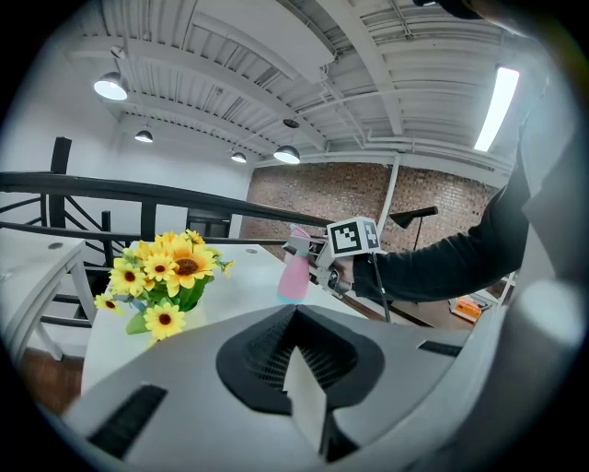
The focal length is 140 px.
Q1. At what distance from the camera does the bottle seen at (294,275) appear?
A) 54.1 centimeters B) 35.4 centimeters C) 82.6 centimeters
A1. B)

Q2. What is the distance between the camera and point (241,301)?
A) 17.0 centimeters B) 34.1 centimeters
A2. B)

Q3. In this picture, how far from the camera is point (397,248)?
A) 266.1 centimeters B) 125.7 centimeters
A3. A)

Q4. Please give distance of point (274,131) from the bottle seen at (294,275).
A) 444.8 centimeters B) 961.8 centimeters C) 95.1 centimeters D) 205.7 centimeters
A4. A)

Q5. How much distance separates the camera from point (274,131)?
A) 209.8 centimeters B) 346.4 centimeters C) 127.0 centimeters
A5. B)

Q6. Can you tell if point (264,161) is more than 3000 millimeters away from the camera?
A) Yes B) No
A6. A)

